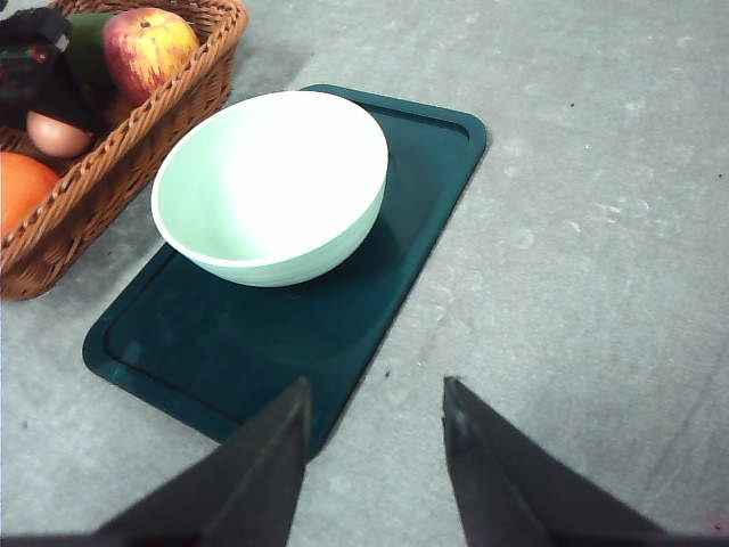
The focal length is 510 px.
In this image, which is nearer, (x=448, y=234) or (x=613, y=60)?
(x=448, y=234)

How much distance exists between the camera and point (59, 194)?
30.4 cm

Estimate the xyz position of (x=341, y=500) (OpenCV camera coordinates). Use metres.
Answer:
(-0.016, 0.108, 0.244)

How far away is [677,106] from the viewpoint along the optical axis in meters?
0.357

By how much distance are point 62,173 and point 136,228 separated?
0.327ft

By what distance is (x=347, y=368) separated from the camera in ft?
0.902

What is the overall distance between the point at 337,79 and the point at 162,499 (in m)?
0.405

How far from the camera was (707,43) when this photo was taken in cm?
38.9

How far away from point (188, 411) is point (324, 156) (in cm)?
17.2

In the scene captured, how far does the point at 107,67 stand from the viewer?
0.389 m

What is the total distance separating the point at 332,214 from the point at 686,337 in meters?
0.209

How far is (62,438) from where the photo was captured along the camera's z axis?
0.281 m

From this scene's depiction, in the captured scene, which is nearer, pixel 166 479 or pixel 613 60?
pixel 166 479

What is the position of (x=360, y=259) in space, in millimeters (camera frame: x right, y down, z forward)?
(-9, -8, 317)

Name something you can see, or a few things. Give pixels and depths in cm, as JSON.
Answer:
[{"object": "basket", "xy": [148, 113], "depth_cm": 33.9}, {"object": "egg", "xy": [57, 135], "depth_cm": 37.7}, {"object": "orange", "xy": [23, 189], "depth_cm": 32.3}]

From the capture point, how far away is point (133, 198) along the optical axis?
14.99 inches

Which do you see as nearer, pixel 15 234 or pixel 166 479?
pixel 166 479

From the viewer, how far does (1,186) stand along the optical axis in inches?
12.60
